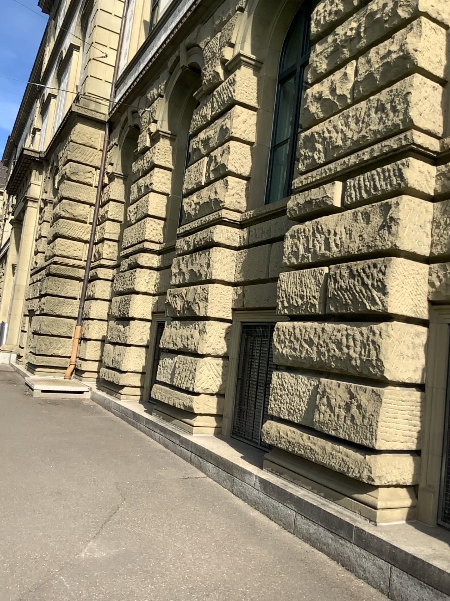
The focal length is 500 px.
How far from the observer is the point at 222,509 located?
174 inches

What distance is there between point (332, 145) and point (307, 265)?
47.5 inches

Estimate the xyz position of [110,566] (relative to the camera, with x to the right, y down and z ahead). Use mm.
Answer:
(-752, 1790, 3291)

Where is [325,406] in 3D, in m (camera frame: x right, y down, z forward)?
(0.87, 0.96, 4.28)

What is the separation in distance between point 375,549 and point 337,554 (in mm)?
361

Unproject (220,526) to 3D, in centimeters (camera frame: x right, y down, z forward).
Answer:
(-3, 190, 409)

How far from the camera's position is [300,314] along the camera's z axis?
480 centimetres

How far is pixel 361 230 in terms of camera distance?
4.29 meters

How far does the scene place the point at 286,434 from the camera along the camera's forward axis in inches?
189

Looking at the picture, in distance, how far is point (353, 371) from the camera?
4.07 meters

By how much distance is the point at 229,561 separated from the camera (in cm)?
352

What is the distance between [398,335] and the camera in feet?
12.7

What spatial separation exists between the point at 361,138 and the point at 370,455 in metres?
2.75

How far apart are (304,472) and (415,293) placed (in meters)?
1.89

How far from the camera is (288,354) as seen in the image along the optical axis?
16.1 ft

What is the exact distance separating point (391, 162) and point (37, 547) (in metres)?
3.98

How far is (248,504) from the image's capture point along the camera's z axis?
14.9 ft
